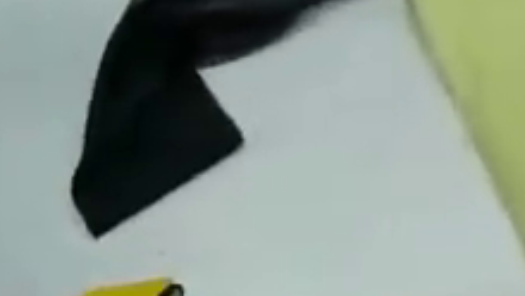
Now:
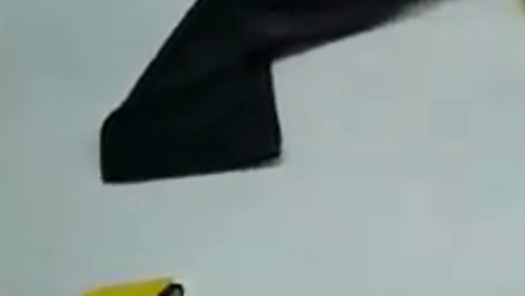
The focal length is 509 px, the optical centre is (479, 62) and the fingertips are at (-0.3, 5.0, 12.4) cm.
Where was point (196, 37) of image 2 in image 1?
[130, 58]
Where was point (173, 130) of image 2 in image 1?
[127, 148]
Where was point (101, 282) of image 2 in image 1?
[99, 283]
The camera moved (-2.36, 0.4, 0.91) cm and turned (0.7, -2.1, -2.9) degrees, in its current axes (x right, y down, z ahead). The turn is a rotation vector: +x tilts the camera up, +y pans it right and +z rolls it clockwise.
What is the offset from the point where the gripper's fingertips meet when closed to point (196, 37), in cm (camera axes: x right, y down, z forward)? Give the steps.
Match in image 1: (130, 58)
Lens distortion: too large to triangulate
Depth by eye ≈ 23.0 cm
Right of the camera ≈ -14.4 cm
Down from the camera ≈ -1.3 cm
From the fingertips = (right, down, depth) − fingertips = (-14.4, -1.3, 23.0) − (-0.3, 5.0, 12.4) = (-14.1, -6.3, 10.6) cm
Between the fingers? no
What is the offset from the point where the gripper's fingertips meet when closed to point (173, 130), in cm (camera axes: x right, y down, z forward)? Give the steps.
Match in image 1: (127, 148)
Lens distortion: too large to triangulate
Depth by eye ≈ 20.0 cm
Right of the camera ≈ -13.9 cm
Down from the camera ≈ 3.1 cm
From the fingertips = (right, down, depth) − fingertips = (-13.9, 3.1, 20.0) − (-0.3, 5.0, 12.4) = (-13.6, -1.9, 7.6) cm
Between the fingers? no
